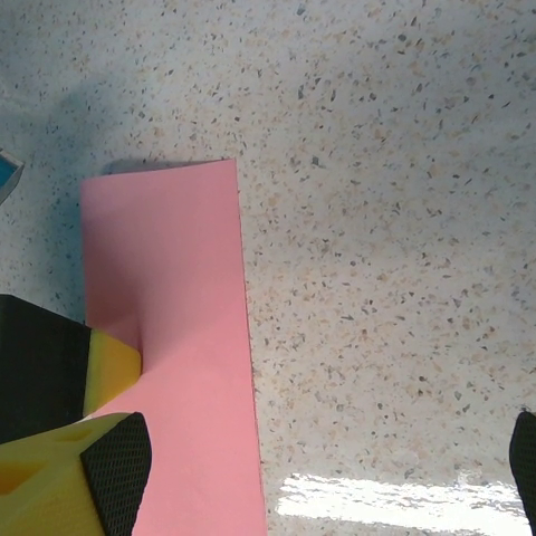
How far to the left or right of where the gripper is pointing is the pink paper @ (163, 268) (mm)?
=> 86 to the left
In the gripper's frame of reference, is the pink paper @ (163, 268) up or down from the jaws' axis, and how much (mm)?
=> 27 down
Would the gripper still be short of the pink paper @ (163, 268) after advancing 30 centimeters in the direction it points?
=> no
